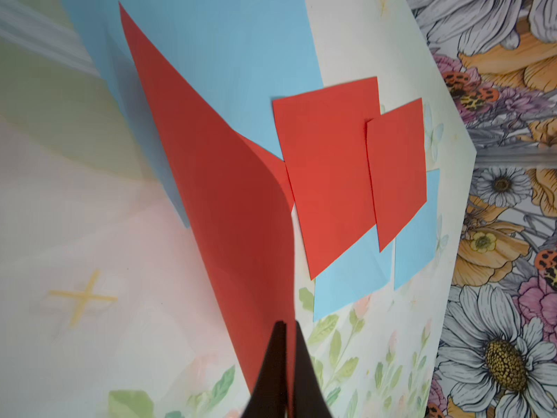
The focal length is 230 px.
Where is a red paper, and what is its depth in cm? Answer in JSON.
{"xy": [397, 160], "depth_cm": 36.9}
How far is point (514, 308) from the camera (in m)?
0.597
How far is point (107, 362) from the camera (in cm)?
15.1
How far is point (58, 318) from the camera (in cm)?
13.4
